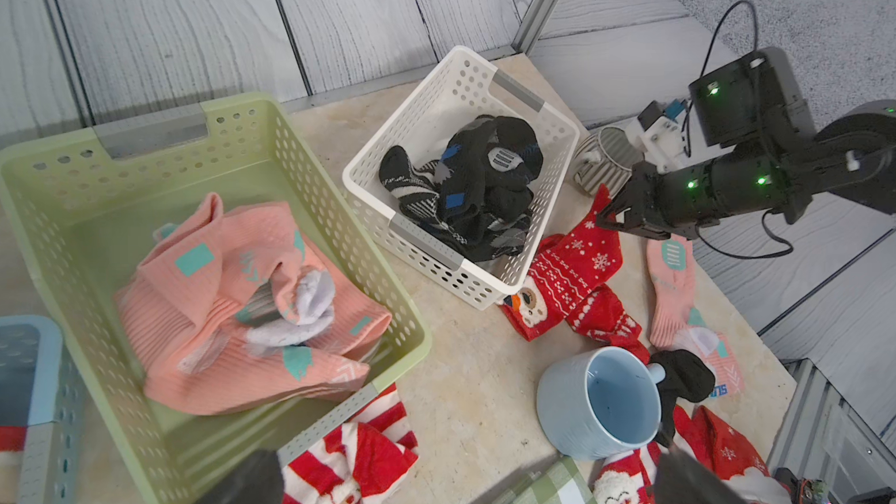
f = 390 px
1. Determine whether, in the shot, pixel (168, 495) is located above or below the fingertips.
below
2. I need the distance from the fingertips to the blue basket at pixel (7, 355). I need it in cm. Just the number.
35.2
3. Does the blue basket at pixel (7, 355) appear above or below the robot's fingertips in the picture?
above
